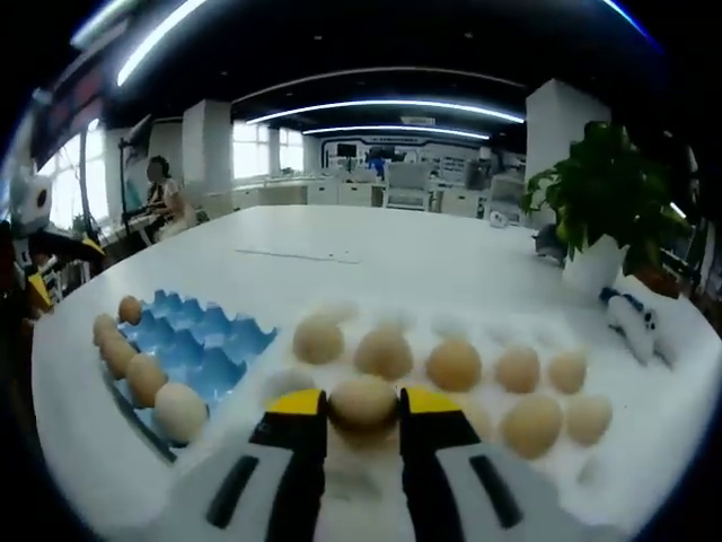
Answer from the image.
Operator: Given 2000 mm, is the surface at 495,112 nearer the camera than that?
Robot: no
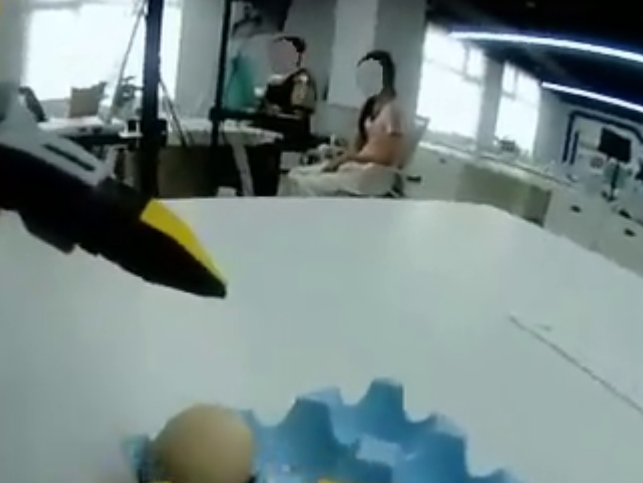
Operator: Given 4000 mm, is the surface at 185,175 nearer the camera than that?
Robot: yes
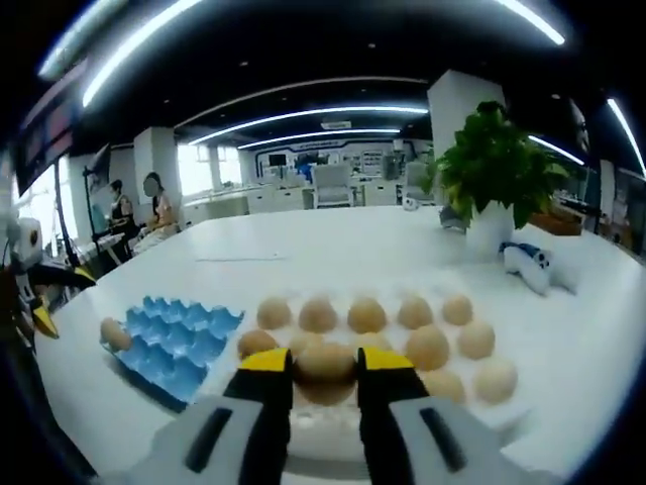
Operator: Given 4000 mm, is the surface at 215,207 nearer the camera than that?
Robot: yes
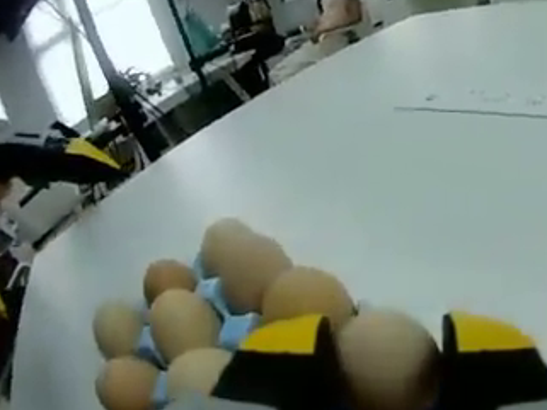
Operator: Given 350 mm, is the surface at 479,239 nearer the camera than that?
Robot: yes
